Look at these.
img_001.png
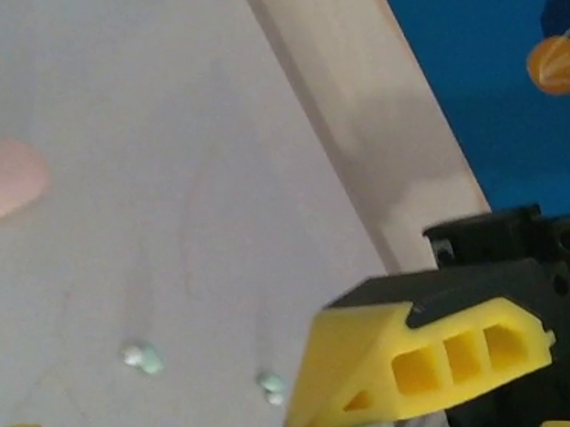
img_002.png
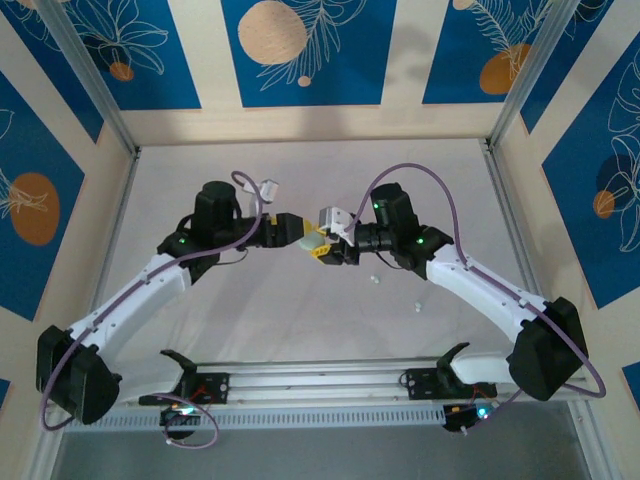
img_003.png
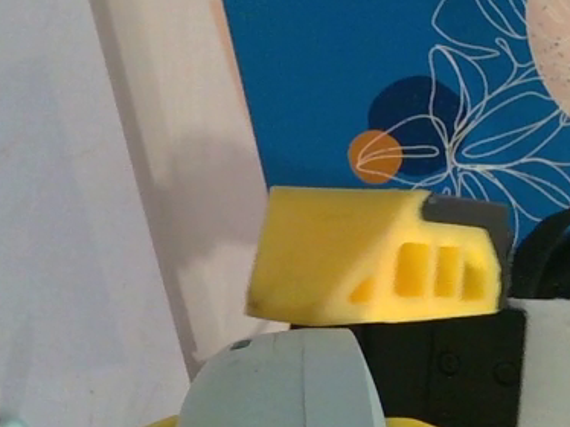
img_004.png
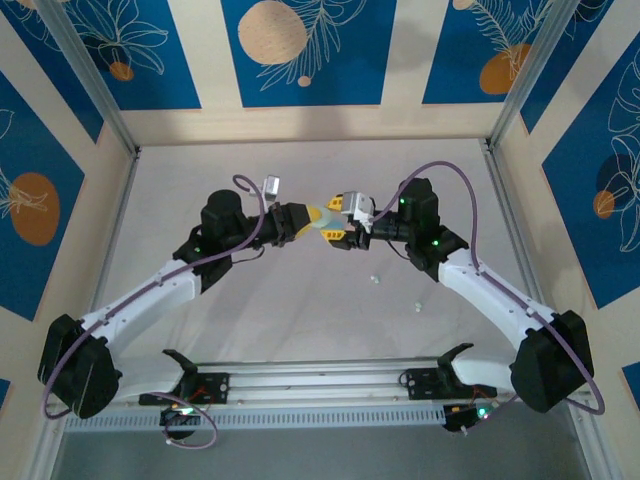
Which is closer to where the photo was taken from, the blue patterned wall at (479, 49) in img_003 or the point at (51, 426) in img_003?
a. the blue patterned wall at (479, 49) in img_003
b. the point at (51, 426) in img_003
b. the point at (51, 426) in img_003
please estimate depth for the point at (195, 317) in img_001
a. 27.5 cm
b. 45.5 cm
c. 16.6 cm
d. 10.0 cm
b. 45.5 cm
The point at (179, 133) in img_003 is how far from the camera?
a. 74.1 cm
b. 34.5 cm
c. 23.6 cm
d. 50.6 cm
a. 74.1 cm
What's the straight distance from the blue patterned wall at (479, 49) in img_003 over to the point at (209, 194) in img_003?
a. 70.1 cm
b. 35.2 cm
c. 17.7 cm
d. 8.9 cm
b. 35.2 cm
